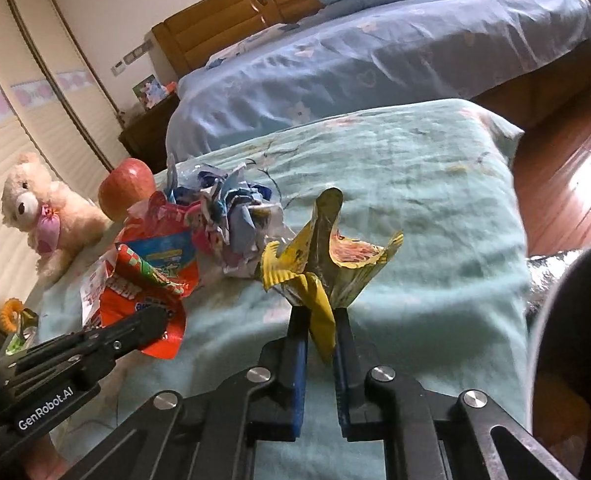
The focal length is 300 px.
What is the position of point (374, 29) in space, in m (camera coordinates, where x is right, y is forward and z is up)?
(0.154, 0.498, 0.431)

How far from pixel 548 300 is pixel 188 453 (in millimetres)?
170

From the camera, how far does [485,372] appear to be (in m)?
0.10

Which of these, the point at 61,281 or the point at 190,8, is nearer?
the point at 61,281

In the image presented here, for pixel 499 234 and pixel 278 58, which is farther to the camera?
pixel 278 58

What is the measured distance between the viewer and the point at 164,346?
16.3 centimetres

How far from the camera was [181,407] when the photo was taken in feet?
0.21

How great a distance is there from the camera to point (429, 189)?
187 mm

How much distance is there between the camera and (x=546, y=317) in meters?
0.11

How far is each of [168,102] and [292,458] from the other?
2.22 m

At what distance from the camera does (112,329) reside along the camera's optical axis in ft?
0.47

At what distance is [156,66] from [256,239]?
8.083 ft

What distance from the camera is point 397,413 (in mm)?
62

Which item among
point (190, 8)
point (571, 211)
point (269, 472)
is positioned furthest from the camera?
point (190, 8)

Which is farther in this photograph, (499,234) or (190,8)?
(190,8)

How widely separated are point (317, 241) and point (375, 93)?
1.655 ft

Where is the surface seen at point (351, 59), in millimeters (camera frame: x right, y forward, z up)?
(98, 482, 333)

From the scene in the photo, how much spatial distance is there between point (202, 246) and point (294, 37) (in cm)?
131.8

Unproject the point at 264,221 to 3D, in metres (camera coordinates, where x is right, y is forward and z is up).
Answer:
(-0.021, 0.204, 0.012)

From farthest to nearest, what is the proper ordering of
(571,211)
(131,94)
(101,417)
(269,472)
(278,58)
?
(131,94) > (571,211) > (278,58) > (101,417) > (269,472)

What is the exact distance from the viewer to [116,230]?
0.41 m

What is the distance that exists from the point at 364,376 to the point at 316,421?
62 millimetres

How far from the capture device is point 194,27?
1.85m
